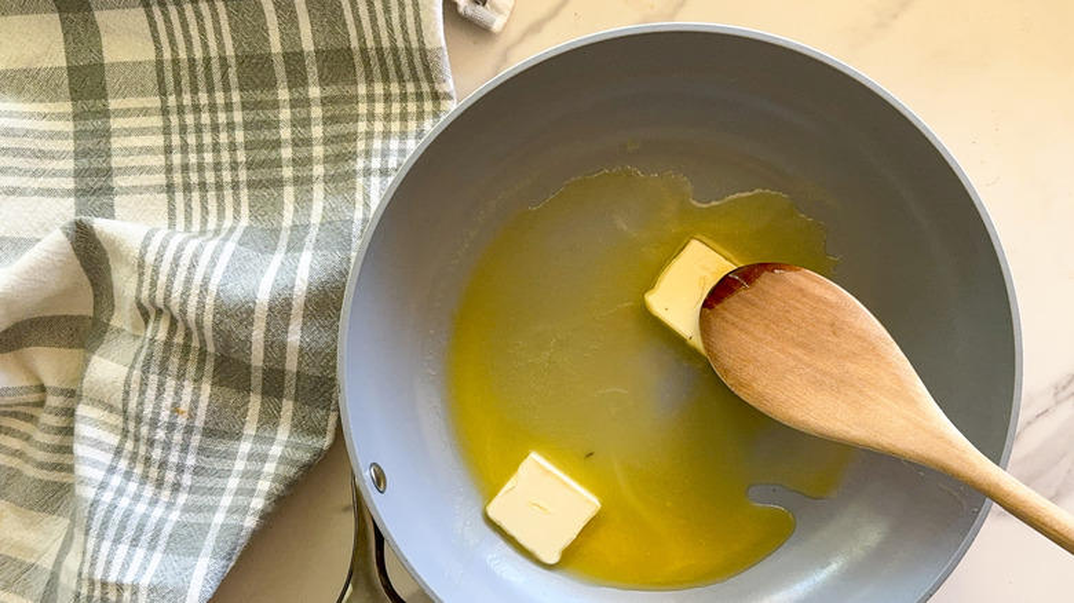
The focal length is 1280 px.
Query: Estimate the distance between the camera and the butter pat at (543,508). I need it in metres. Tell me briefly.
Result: Roughly 0.502 metres.
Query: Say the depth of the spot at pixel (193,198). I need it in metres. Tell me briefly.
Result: 0.502 metres or so.
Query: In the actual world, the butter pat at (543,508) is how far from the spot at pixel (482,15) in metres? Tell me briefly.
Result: Somewhere around 0.196 metres.
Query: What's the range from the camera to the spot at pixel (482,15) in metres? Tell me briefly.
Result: Roughly 0.507 metres.
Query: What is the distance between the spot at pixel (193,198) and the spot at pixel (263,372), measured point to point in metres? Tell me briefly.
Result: approx 0.075 metres
